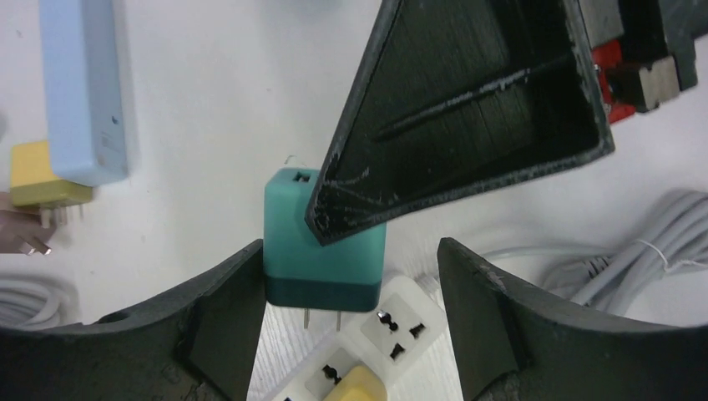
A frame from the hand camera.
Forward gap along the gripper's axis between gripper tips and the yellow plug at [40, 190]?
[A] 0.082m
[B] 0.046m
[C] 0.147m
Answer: A
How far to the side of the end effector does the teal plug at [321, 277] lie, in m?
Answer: 0.011m left
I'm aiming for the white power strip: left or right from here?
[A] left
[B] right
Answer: B
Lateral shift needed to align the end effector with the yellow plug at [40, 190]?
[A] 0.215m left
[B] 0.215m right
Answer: A
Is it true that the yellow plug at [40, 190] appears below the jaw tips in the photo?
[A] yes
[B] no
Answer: B
